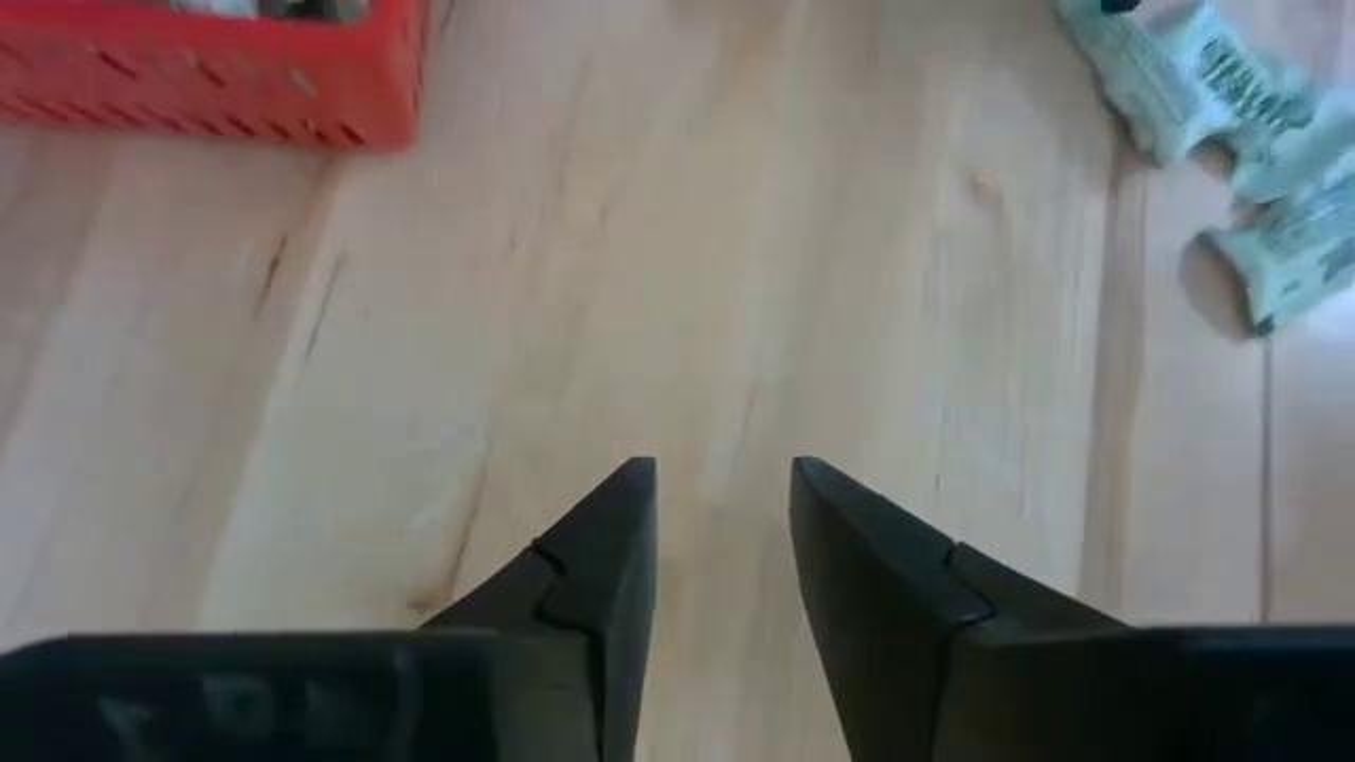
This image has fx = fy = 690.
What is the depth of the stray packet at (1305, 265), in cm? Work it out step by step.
True span ≈ 2.6 cm
Edge pixels: (1279, 204), (1320, 301)
Apparent span = √((1320 - 1279)² + (301 - 204)²) = 105 px
Distance from the camera = focal length · true span / apparent span = 690 · 2.6 / 105 = 17.1 cm
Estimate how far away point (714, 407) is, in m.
0.149
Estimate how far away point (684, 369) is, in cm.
15.0
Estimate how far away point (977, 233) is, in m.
0.164
